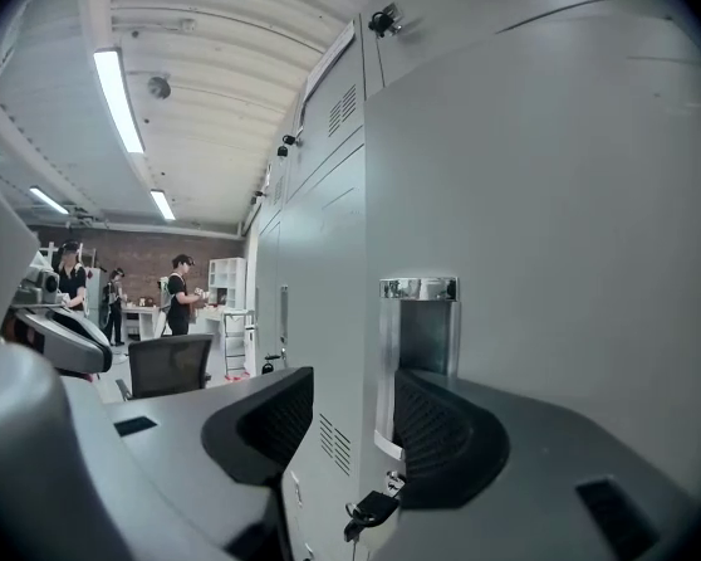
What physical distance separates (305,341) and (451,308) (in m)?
0.21

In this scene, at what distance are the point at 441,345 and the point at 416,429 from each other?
2.23 inches

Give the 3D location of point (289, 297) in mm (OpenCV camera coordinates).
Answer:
(-106, 30, 321)

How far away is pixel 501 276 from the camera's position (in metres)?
0.08

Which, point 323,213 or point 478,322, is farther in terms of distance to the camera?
point 323,213

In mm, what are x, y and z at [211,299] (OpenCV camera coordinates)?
(-2924, 424, 3481)

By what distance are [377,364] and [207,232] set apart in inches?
182.34

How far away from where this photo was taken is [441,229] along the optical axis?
11.1 centimetres

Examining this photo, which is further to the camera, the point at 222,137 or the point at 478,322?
the point at 222,137

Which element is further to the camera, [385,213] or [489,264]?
[385,213]

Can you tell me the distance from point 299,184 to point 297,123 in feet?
0.73

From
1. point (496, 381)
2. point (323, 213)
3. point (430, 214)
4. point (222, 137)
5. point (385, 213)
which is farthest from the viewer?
point (222, 137)

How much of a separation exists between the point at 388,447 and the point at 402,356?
0.09 meters

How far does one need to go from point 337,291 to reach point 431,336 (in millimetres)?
114

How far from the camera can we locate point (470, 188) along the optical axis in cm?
9.5

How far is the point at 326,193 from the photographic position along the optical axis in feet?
0.77

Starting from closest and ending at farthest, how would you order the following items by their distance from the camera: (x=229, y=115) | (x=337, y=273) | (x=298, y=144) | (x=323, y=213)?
1. (x=337, y=273)
2. (x=323, y=213)
3. (x=298, y=144)
4. (x=229, y=115)

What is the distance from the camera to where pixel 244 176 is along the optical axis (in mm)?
2366

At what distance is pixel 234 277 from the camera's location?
11.643 ft

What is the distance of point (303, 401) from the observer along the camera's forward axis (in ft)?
0.27

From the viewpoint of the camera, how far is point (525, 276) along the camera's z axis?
0.07 metres

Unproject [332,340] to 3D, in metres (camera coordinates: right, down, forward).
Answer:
(-0.020, 0.067, 0.207)

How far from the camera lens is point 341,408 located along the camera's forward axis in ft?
0.62
